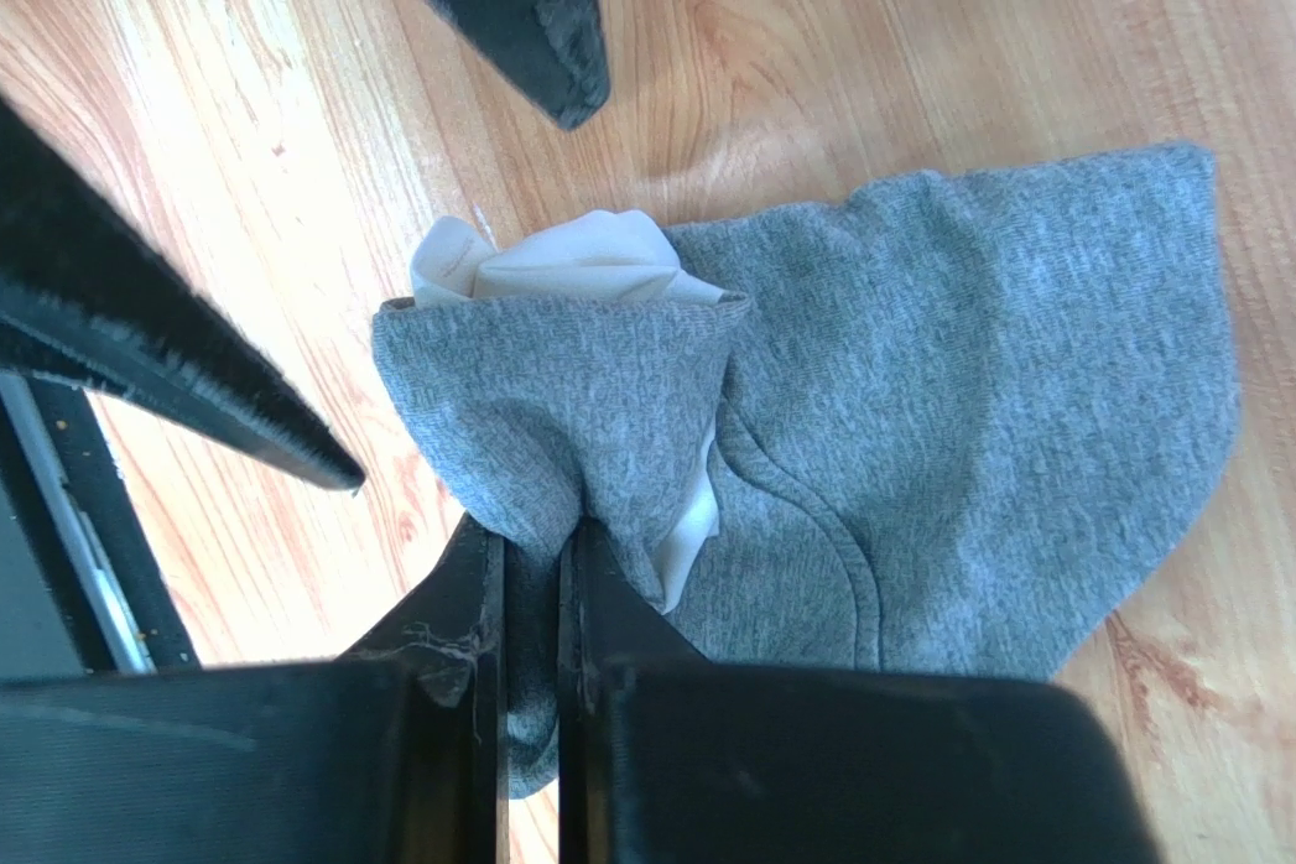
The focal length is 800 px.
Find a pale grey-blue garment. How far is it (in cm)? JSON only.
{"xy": [956, 367], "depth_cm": 12.4}
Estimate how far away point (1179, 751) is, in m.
0.138
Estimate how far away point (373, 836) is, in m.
0.033
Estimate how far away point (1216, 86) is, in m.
0.120
